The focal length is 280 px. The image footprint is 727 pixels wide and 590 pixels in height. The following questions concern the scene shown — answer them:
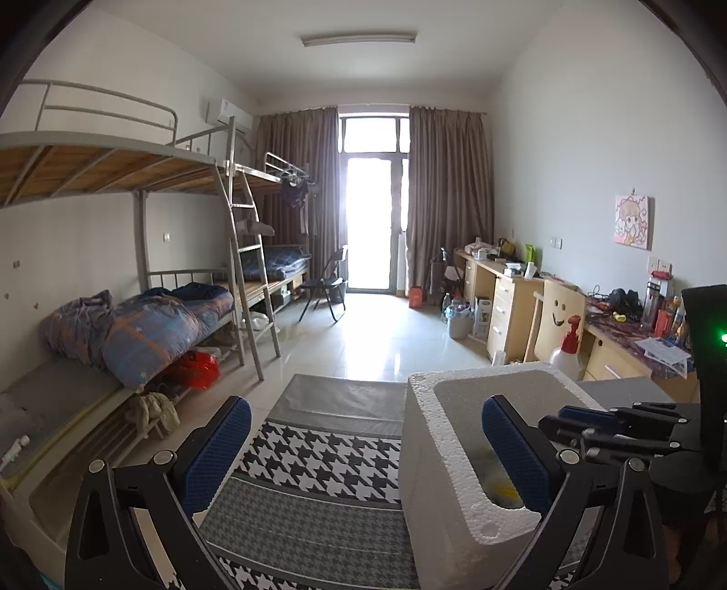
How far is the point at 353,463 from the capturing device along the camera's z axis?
336 mm

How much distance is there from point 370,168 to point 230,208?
2.618 metres

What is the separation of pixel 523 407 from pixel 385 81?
4098mm

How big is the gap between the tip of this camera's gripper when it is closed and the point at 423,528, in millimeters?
160

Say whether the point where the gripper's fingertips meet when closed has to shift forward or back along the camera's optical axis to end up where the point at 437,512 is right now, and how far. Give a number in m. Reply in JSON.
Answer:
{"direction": "forward", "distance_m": 0.023}

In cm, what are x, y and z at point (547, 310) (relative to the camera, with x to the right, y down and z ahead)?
(90.0, -2.6, 117.5)

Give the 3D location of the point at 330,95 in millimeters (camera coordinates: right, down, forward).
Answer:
(-500, -3122, 3020)

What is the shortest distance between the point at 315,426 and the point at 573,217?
2.239 m

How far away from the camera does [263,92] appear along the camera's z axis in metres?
2.854

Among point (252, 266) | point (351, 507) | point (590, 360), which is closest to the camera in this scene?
point (351, 507)

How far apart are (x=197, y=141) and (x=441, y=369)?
10.968 ft

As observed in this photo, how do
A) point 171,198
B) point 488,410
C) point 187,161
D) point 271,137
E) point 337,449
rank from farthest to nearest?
point 271,137 → point 171,198 → point 187,161 → point 337,449 → point 488,410

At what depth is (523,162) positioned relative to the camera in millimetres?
2290

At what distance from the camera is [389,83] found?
9.213ft

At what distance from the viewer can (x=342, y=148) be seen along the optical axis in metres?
3.420

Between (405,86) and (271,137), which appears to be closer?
(405,86)

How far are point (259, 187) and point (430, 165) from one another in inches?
86.15

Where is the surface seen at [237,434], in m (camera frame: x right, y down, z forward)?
(-0.051, 0.047, 0.095)

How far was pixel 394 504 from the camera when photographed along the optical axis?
273 millimetres

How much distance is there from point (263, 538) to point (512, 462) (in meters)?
0.280

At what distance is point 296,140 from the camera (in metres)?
3.267

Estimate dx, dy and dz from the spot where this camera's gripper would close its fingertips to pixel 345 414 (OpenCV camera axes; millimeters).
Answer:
(-33, 126, 307)

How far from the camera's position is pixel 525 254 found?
236.7 centimetres

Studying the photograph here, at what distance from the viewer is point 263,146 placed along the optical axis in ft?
10.907

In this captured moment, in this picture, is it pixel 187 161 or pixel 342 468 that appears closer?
pixel 342 468

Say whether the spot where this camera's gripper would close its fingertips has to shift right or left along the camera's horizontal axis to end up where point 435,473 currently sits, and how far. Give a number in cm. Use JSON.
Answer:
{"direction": "right", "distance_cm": 4.8}

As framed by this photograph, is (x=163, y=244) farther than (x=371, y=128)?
No
